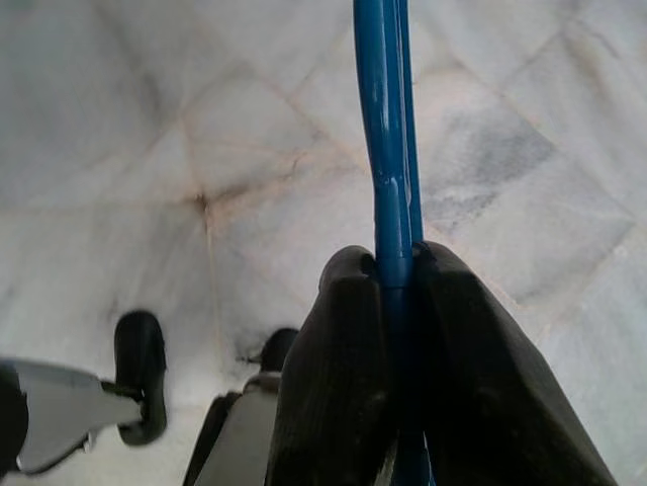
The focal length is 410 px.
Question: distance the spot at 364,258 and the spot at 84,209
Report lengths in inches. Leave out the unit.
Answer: 27.6

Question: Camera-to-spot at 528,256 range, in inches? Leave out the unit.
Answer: 26.5

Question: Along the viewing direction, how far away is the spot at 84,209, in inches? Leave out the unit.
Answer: 25.8

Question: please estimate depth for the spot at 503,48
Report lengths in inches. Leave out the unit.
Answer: 28.0

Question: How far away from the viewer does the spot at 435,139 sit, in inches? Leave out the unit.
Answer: 27.1

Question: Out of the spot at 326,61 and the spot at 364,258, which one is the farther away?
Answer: spot at 326,61

